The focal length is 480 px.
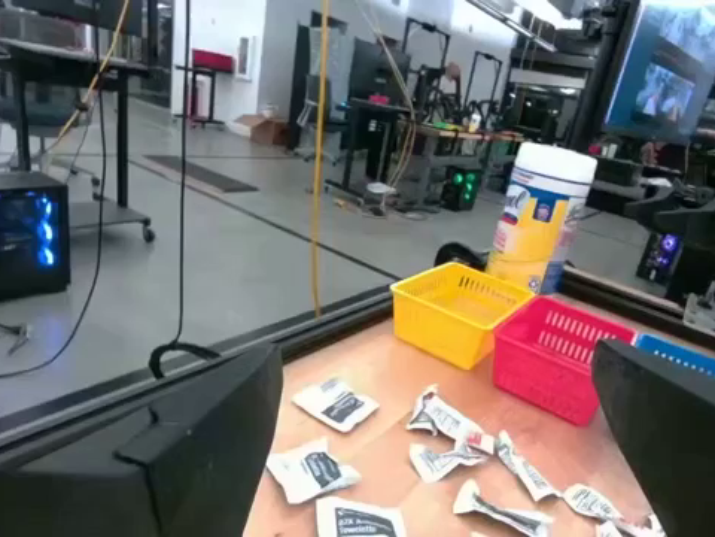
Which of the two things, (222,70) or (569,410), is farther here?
(222,70)

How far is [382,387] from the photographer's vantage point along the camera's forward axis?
1.394 ft

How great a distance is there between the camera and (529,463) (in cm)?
35.9

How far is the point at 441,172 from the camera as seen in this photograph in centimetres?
530.6

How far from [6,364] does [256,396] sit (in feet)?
6.672

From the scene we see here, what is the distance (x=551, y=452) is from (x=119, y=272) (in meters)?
2.548

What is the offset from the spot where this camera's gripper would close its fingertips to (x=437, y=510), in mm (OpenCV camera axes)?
(34, 134, 194)

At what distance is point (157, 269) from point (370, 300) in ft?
7.729

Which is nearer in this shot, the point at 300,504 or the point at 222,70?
the point at 300,504

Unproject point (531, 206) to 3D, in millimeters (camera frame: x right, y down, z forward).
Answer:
(233, -83, 632)

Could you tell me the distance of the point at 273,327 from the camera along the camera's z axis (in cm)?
221.4

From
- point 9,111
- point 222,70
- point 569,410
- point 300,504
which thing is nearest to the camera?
point 300,504

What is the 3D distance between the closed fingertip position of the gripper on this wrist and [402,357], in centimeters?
37.7

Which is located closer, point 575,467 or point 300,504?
point 300,504

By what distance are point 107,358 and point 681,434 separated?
203.6 cm

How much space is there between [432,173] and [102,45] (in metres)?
3.379

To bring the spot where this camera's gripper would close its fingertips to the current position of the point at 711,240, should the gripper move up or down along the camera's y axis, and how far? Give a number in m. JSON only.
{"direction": "up", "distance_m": 0.050}

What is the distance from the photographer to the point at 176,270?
2.660 m

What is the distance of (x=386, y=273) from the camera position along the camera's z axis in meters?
3.096

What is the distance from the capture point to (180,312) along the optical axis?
86.54 inches

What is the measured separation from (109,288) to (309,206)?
2.183 m

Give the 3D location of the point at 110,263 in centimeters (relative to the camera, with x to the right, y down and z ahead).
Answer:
(-128.2, -2.7, 259.9)

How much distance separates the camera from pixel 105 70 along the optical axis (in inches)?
94.67

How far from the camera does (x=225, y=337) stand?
2.068m

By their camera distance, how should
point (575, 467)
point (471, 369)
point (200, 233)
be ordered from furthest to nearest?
1. point (200, 233)
2. point (471, 369)
3. point (575, 467)

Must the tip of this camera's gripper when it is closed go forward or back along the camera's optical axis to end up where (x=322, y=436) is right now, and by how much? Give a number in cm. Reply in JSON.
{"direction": "forward", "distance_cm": 24.6}

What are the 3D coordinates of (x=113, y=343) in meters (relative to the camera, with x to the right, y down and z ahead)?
(-0.945, 0.294, 1.934)
